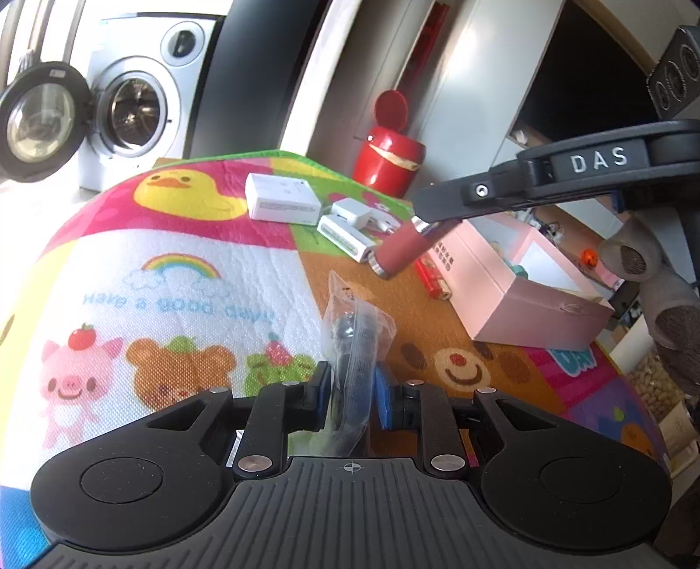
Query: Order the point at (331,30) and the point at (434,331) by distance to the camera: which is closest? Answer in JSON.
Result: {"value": "point at (434,331)"}
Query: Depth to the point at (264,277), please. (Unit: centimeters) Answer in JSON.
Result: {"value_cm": 23.5}
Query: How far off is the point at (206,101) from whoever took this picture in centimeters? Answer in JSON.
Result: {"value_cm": 98.5}
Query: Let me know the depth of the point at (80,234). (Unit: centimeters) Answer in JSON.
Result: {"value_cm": 19.8}
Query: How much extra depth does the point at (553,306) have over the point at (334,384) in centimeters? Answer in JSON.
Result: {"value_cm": 12.5}
